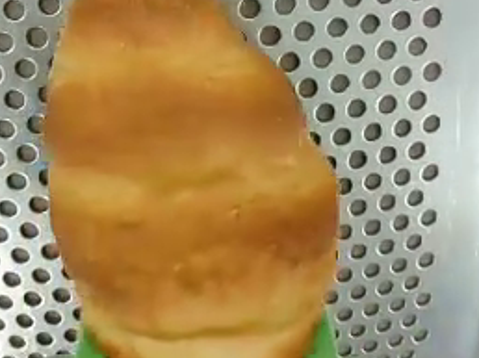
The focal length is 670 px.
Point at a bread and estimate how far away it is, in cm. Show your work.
Position in the image: (195, 191)
Opposite edges: (71, 274), (336, 186)
Span in pixels = √((336 - 71)² + (274 - 186)²) = 279 px
Real span ≈ 4.8 cm
Depth = focal length · real span / span in pixels = 670 · 4.8 / 279 = 11.5 cm
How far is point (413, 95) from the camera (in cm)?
16.1
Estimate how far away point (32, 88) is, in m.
0.152
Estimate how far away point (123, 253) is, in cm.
10.5
